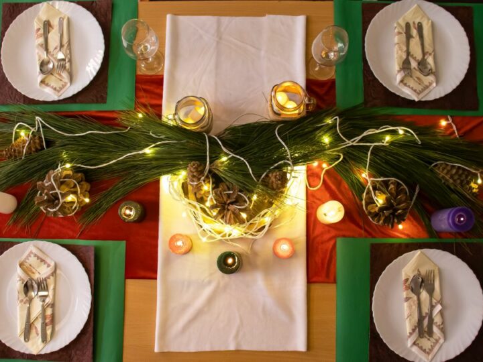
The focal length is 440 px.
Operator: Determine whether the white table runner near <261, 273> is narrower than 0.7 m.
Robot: Yes.
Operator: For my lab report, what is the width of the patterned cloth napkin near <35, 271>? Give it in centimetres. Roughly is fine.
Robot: 9 cm.
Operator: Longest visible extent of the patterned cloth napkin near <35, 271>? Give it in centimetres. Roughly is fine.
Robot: 26 cm.
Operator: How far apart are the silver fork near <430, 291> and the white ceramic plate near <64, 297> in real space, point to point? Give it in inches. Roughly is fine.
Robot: 35 in.
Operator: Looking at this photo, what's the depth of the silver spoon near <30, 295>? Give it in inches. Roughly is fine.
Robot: 43 in.
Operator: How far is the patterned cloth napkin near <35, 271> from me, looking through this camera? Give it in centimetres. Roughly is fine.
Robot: 110 cm.
